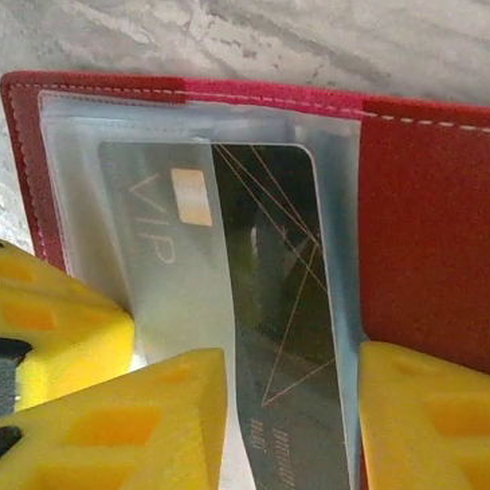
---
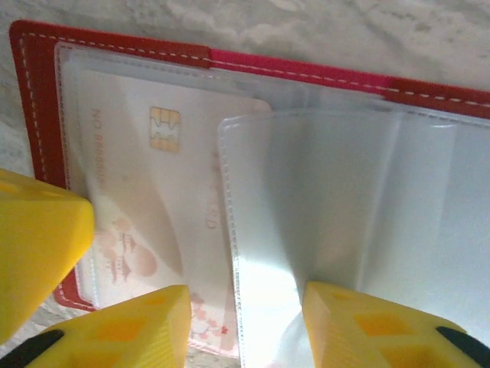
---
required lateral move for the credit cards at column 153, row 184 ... Left.
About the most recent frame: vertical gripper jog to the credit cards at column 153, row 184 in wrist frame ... 3.4 centimeters up.
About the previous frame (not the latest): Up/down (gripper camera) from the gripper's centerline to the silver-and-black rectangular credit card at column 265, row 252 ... Up.
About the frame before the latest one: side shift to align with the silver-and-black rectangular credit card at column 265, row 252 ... 0.5 centimeters left.
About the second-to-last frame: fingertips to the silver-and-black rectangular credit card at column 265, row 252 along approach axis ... 0.9 centimeters.
